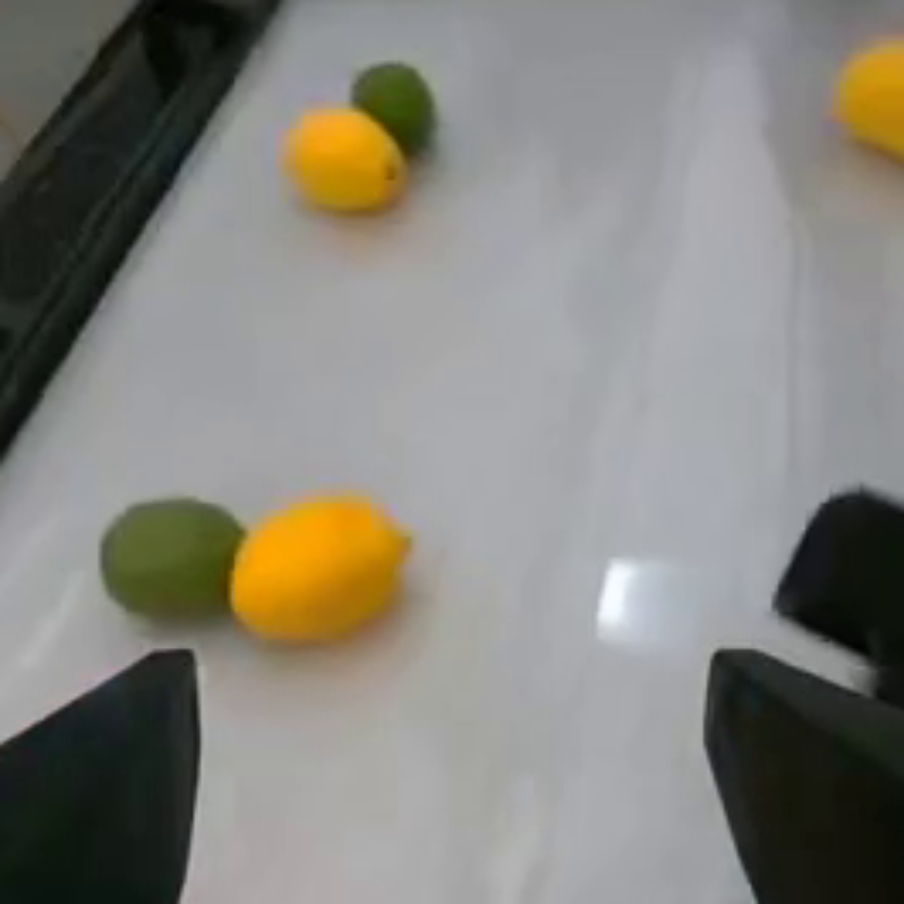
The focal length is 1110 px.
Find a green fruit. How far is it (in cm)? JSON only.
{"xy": [392, 93], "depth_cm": 58.7}
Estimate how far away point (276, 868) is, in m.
0.384
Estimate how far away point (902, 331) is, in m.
0.469
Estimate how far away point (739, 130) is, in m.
0.570
